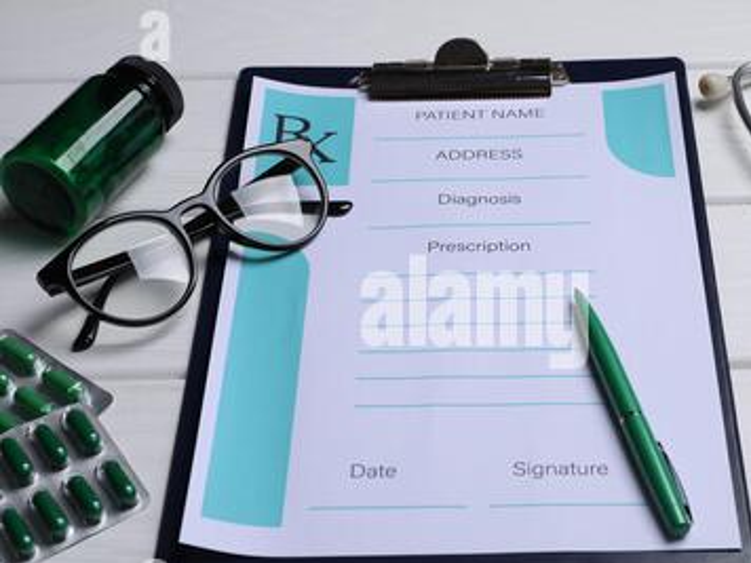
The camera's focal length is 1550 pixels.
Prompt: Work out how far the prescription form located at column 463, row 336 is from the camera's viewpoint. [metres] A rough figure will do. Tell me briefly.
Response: It's about 0.69 m away.

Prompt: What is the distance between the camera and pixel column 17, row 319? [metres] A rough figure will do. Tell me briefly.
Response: The camera is 0.70 m from pixel column 17, row 319.

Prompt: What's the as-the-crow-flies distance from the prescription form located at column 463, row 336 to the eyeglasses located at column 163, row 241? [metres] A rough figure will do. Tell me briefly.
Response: Just about 0.15 m.

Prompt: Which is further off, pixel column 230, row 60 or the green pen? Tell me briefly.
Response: That would be pixel column 230, row 60.

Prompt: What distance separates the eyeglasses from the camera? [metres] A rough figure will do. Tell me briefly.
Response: 0.72 m.

